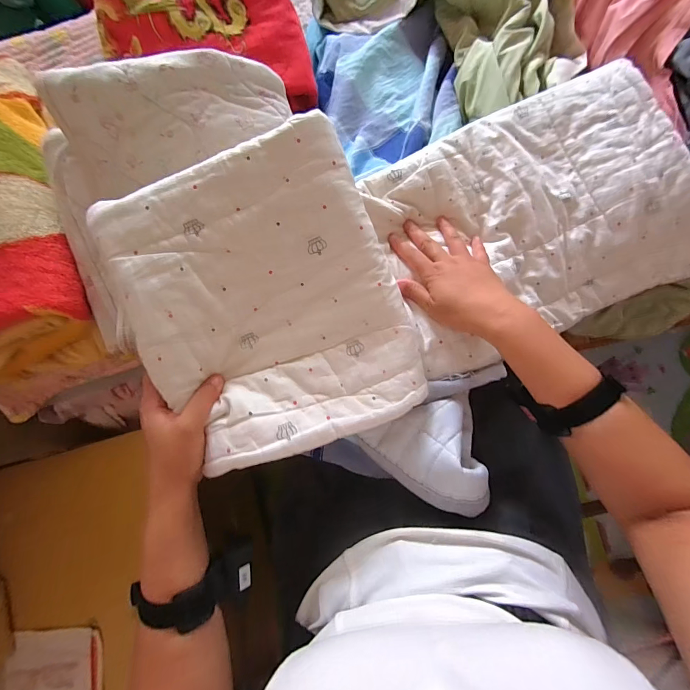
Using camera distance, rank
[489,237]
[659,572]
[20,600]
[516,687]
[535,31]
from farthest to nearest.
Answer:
[20,600], [535,31], [489,237], [659,572], [516,687]

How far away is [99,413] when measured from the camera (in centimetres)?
70.8

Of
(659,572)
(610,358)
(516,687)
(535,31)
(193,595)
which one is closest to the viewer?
(516,687)

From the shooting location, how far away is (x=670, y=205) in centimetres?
45.4

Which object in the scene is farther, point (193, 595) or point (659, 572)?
point (193, 595)

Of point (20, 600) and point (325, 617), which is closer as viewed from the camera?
point (325, 617)

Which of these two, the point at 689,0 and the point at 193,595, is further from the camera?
the point at 689,0

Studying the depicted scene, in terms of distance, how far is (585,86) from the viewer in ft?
1.556

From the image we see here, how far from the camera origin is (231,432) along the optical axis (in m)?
0.344

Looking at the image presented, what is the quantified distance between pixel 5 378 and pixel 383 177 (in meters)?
0.608

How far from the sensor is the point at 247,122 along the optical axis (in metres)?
0.401

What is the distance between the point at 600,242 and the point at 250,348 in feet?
1.503

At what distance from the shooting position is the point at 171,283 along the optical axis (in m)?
0.332

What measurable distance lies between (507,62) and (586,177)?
20.2 centimetres

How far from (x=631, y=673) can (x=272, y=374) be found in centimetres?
33.2

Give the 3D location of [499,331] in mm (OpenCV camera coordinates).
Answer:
(151, -13, 358)

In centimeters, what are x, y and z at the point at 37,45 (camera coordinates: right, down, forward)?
(-52.2, -50.9, 62.0)

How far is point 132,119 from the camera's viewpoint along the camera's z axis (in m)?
0.380

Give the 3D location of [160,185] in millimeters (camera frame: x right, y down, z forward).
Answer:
(-163, -141, 323)

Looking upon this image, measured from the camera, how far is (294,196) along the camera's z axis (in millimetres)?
340

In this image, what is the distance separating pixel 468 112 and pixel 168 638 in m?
0.735

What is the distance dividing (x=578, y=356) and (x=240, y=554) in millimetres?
391

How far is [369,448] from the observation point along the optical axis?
1.366 ft
